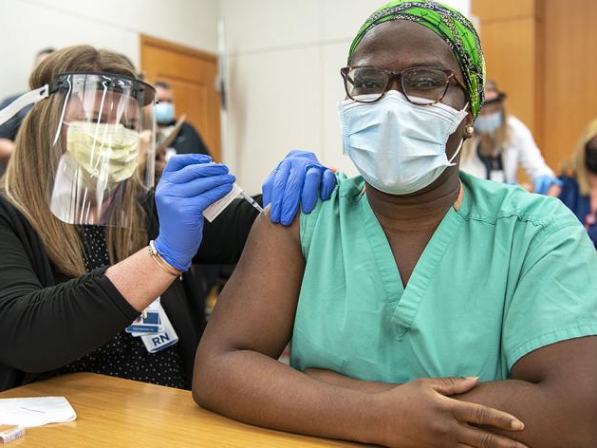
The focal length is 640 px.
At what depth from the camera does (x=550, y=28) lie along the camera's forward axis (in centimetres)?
515

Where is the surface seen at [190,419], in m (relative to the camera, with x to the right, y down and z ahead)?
(-0.16, 0.29, 0.96)

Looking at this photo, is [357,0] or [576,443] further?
[357,0]

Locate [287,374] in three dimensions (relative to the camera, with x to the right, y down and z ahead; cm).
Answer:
(-2, 22, 94)

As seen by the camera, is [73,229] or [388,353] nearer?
[388,353]

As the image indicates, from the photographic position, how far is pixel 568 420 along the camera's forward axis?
0.86 metres

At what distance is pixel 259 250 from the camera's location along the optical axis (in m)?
1.11

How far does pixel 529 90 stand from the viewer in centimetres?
493

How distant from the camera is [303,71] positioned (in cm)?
535

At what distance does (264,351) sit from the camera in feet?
3.47

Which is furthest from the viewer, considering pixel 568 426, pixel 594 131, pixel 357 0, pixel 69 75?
pixel 357 0

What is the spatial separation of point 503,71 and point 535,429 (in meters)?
4.59

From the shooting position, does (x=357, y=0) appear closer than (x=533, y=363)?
No

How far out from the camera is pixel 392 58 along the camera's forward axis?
3.41ft

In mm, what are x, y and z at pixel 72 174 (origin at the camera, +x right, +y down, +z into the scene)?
(-445, -98, 1255)

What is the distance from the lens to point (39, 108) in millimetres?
1357

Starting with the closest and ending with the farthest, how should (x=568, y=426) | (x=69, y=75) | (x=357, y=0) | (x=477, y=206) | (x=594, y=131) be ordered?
(x=568, y=426), (x=477, y=206), (x=69, y=75), (x=594, y=131), (x=357, y=0)

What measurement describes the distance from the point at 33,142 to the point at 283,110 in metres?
4.23

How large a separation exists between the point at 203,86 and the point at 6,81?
83.2 inches

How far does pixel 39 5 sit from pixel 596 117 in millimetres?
4076

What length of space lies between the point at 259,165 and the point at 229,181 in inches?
178

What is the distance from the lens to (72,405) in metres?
1.02

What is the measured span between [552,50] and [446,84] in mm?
4621
